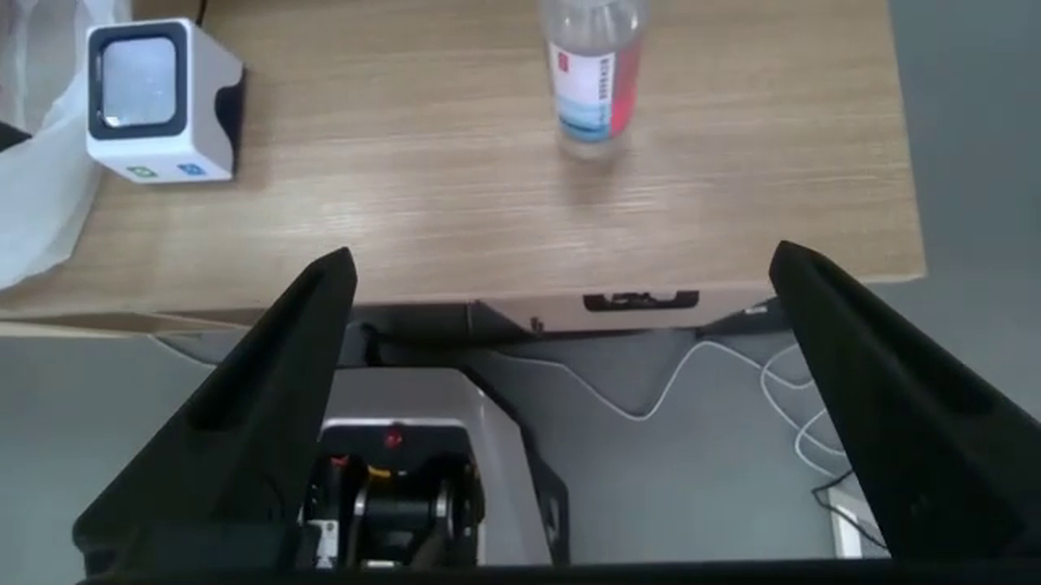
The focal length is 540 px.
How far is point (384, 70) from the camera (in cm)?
45.6
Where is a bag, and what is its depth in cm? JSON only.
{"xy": [49, 169], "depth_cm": 43.0}
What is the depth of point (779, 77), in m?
0.420
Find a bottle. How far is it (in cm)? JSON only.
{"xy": [594, 30], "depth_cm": 26.6}
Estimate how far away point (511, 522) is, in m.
0.869
